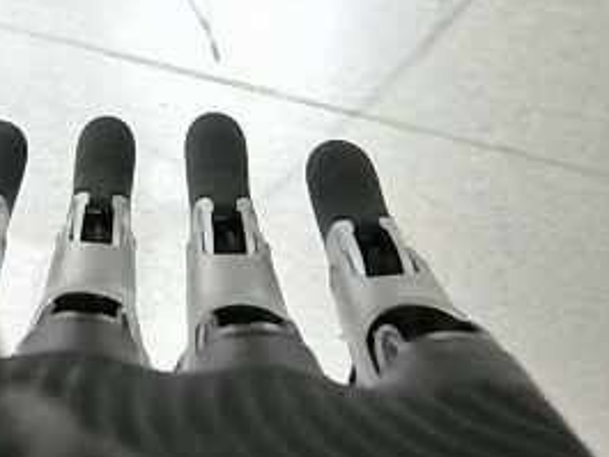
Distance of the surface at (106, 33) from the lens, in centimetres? 52.7 cm
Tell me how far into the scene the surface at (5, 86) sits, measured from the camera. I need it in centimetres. 51.9 cm
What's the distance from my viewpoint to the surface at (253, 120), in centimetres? 56.0 cm
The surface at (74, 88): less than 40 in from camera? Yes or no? yes
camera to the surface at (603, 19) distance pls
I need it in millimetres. 558 mm
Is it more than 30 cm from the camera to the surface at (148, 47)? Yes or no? yes
